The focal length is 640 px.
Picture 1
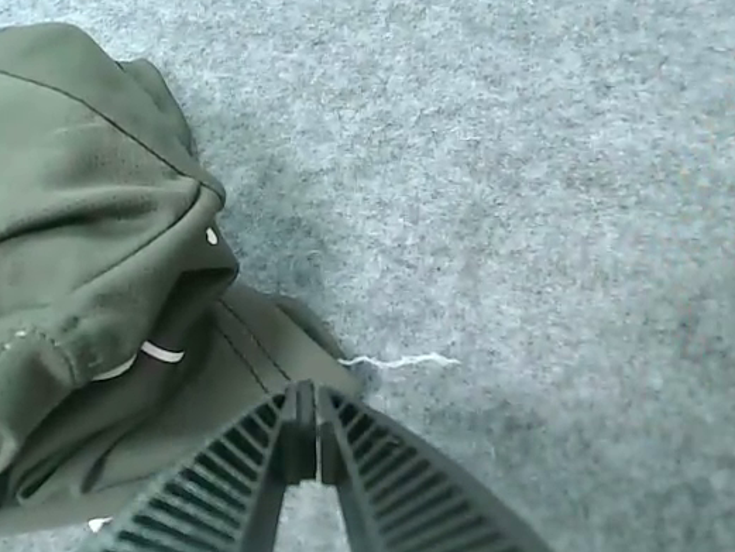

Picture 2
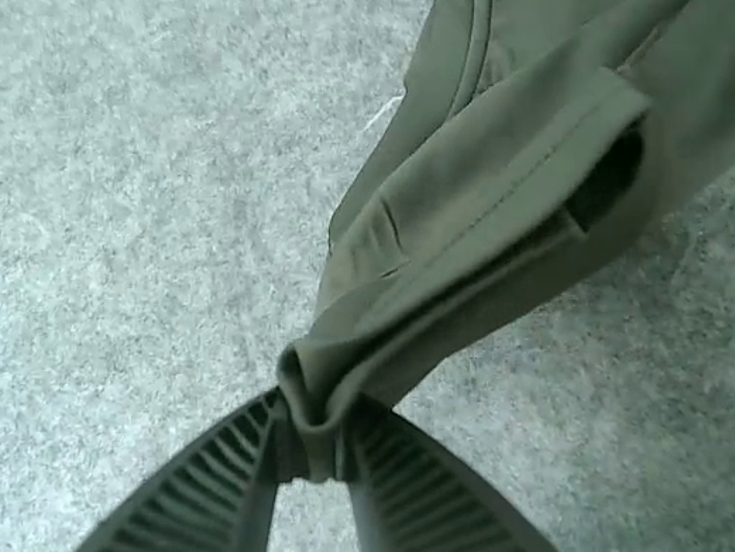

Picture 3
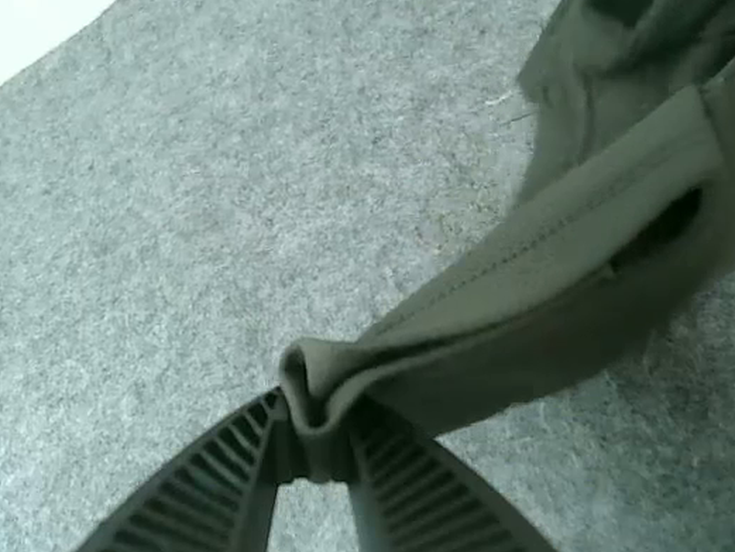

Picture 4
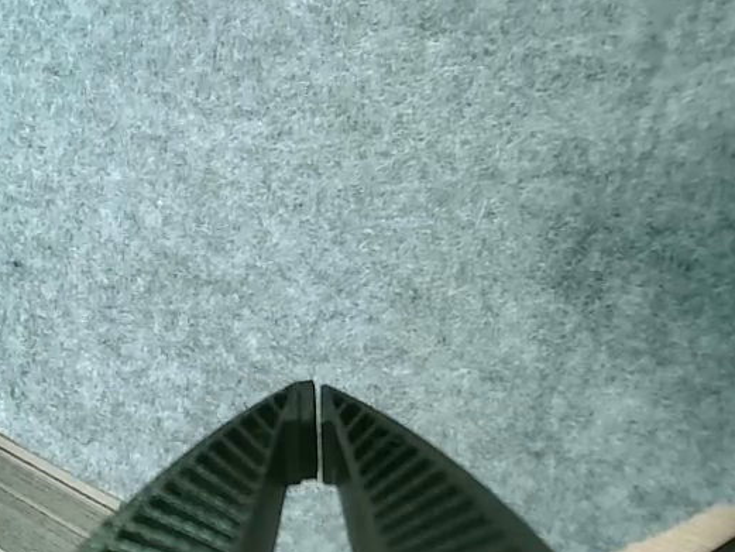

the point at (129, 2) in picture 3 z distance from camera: 18.2 inches
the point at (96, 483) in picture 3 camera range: 12.9 inches
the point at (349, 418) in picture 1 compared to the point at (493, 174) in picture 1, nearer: the point at (349, 418) in picture 1
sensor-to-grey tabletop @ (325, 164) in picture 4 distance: 8.4 inches
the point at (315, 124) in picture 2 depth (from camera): 11.4 inches
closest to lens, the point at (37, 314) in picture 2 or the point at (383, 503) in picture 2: the point at (383, 503) in picture 2
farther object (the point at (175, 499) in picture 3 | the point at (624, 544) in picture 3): the point at (624, 544) in picture 3
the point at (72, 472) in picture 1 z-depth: 6.4 inches
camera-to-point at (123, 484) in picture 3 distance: 12.7 inches
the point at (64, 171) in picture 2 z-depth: 12.6 inches
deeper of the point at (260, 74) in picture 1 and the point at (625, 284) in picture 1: the point at (260, 74) in picture 1
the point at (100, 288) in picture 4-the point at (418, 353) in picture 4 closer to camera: the point at (418, 353) in picture 4
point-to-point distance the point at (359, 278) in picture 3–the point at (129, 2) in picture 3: 11.7 inches
